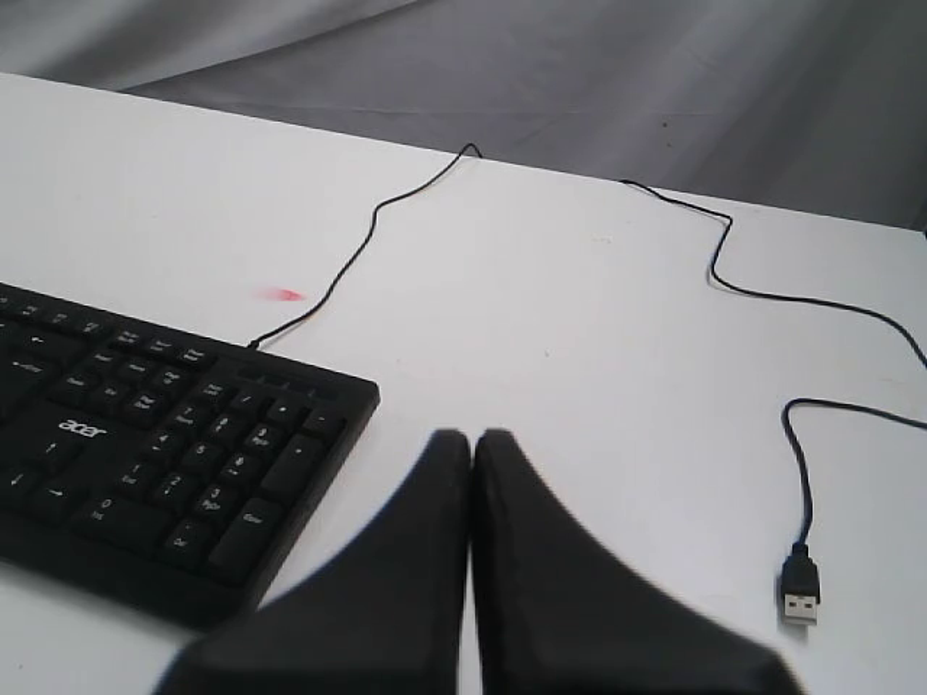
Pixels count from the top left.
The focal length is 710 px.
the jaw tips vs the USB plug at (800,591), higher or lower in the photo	higher
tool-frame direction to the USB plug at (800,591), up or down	down
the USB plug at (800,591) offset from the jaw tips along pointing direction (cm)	14.7
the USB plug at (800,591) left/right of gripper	right
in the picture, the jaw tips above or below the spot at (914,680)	above
